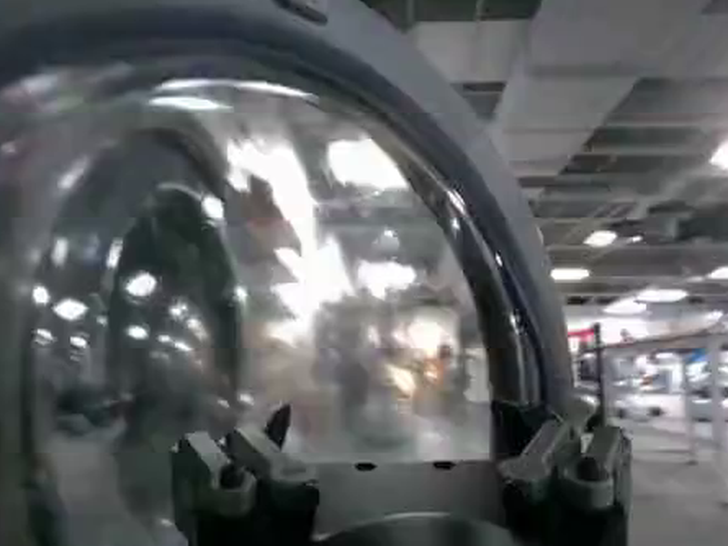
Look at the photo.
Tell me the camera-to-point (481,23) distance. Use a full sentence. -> Measured from the camera, point (481,23) is 15.9 feet away.
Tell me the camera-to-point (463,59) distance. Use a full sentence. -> Measured from the camera, point (463,59) is 17.3 feet away.
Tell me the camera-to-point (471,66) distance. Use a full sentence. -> Measured from the camera, point (471,66) is 17.5 feet away.
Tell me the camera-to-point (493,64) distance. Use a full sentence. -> Measured from the camera, point (493,64) is 17.4 feet away.
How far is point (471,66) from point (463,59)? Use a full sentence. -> The straight-line distance between point (471,66) and point (463,59) is 0.4 feet.
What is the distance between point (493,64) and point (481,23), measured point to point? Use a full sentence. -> The segment joining point (493,64) and point (481,23) has a length of 1.7 feet.
